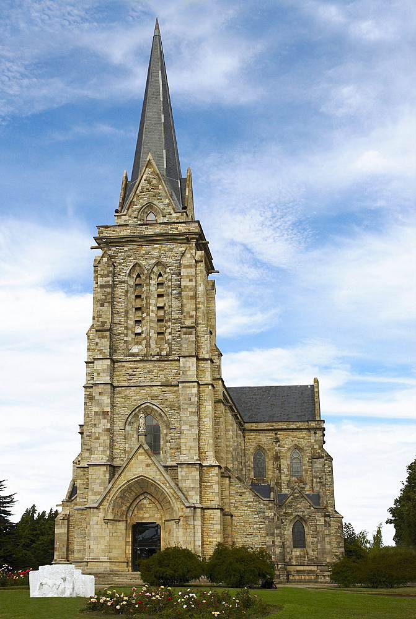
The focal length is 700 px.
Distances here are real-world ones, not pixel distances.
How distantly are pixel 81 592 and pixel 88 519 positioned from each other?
13494 mm

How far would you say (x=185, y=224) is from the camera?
1547 inches

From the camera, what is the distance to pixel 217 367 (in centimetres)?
3947

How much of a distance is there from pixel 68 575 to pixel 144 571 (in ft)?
22.6

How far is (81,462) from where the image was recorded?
36.3m

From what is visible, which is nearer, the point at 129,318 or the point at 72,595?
the point at 72,595

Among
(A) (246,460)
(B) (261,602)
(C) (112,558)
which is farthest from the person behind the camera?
(A) (246,460)

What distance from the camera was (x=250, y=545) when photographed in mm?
36000

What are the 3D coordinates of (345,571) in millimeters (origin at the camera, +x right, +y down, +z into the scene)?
(6129, 11718, 31312)

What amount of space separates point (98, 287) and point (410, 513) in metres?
23.5

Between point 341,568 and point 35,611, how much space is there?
58.1 ft

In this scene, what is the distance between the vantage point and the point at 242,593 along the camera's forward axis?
19.1 metres

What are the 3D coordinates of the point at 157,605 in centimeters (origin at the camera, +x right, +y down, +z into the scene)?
(-128, 758, 1789)

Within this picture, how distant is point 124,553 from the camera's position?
33.9 meters

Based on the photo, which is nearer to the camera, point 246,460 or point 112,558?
point 112,558

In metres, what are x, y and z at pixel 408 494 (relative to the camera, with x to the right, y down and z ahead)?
(13.28, 12.28, 46.28)

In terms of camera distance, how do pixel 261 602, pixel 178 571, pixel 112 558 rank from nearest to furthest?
pixel 261 602 → pixel 178 571 → pixel 112 558

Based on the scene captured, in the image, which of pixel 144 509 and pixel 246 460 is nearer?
pixel 144 509

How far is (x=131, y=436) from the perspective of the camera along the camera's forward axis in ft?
119

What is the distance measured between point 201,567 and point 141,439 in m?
7.93

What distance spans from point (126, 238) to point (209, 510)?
15398 mm

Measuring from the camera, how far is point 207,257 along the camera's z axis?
42.9 metres

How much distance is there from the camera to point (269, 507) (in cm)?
3878
